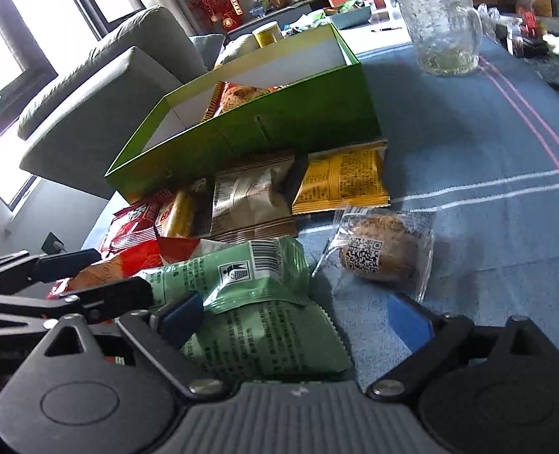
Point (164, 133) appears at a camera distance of 41.3 centimetres.
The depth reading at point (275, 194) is 22.8 centimetres.
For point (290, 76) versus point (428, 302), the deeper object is point (290, 76).
